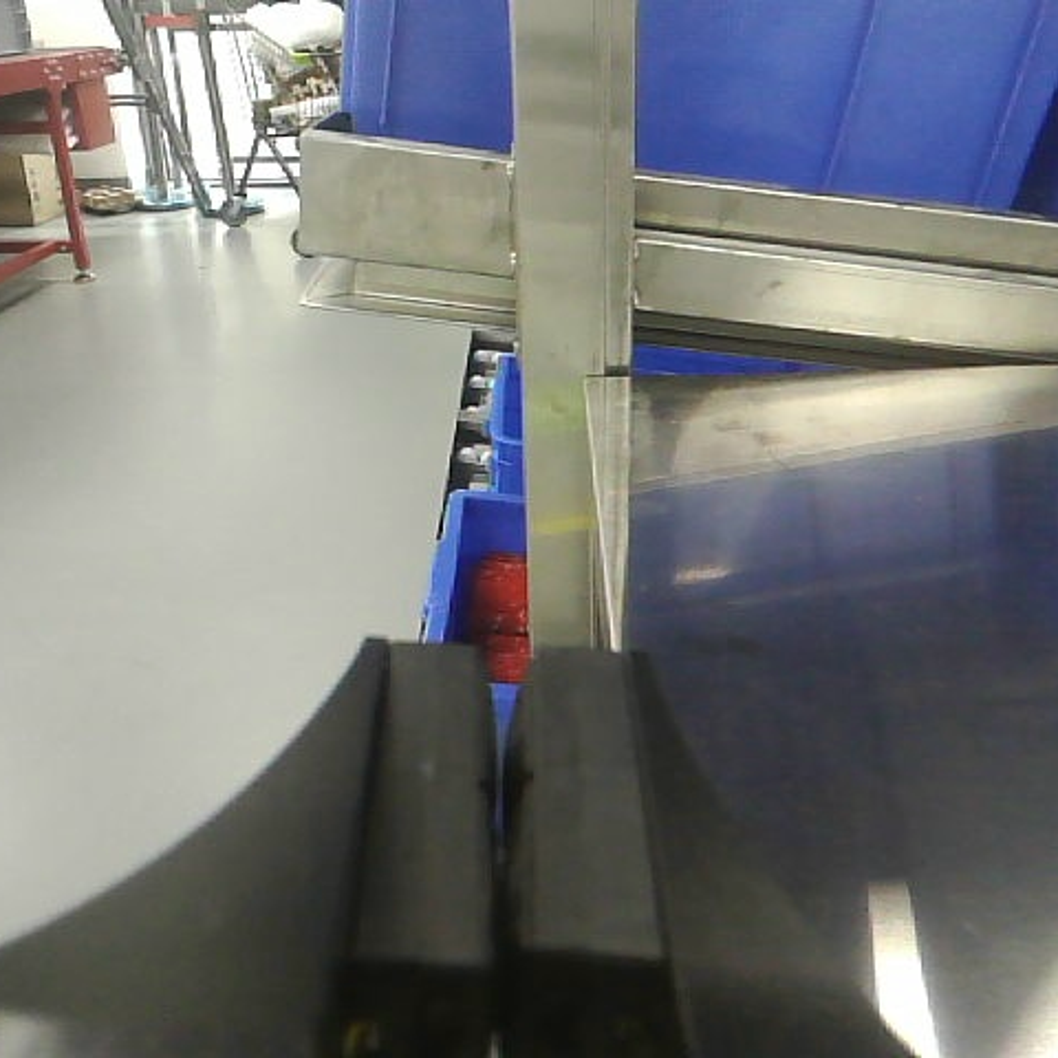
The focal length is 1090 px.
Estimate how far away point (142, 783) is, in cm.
129.7
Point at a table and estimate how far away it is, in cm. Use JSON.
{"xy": [893, 664], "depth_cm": 35.7}
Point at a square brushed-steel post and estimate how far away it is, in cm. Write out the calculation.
Location: (569, 267)
Endpoints: (516, 324), (631, 324)
Size in the image = 631 - 516 = 115 px
Real size ≈ 6.4 cm
Depth = focal length · real size / size in the image = 1090 · 6.4 / 115 = 60.7 cm
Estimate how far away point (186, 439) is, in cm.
231.3
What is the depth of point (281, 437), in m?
2.304
